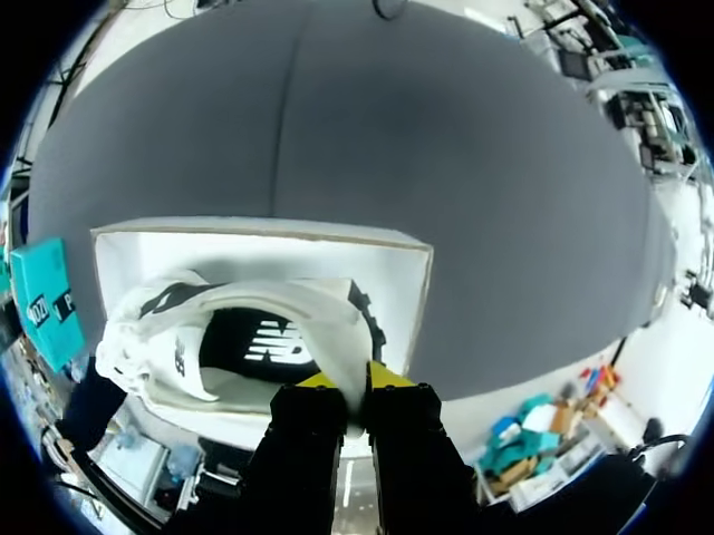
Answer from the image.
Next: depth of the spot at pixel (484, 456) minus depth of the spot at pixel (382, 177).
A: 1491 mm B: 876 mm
A
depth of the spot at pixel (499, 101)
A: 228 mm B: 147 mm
A
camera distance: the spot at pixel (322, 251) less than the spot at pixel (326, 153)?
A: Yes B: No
A
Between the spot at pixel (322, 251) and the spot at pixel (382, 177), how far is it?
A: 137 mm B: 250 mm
A
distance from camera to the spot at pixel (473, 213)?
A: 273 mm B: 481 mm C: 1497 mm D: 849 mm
A
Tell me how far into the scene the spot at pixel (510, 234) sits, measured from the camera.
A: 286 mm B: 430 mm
A
